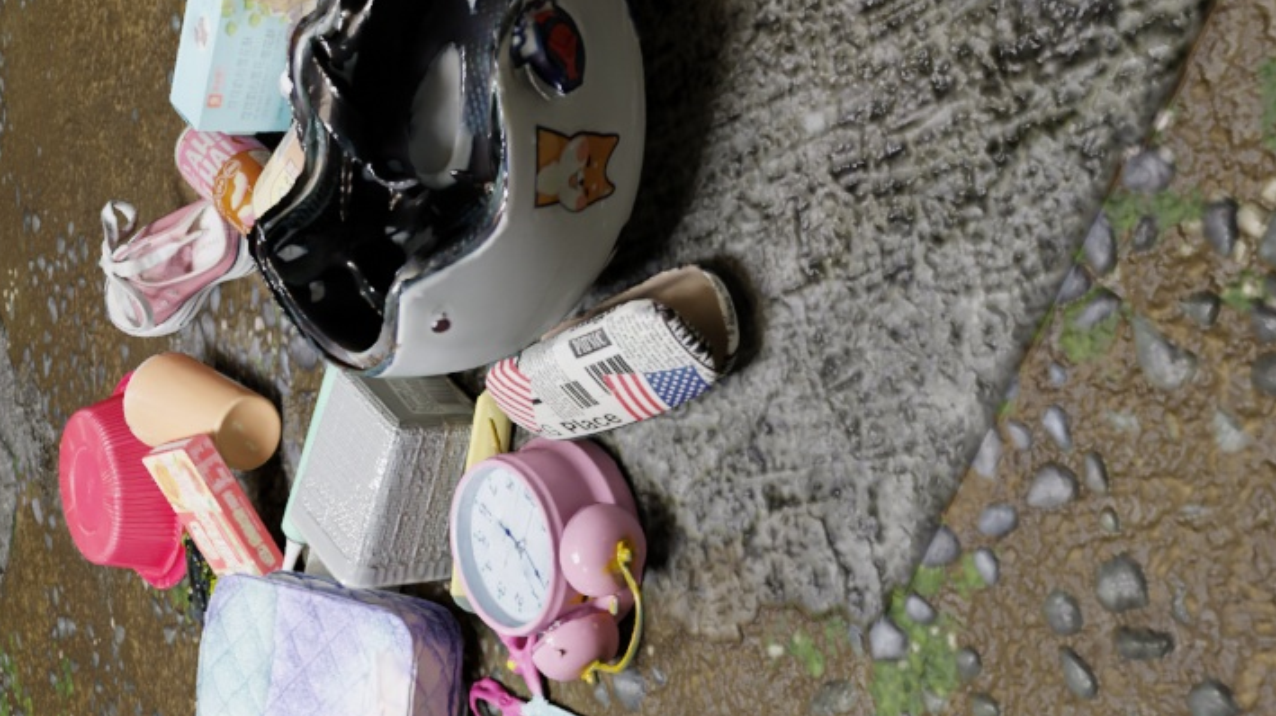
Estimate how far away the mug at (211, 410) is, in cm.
126.7
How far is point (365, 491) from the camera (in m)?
0.987
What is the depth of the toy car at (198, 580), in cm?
133.7
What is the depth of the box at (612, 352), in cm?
85.9
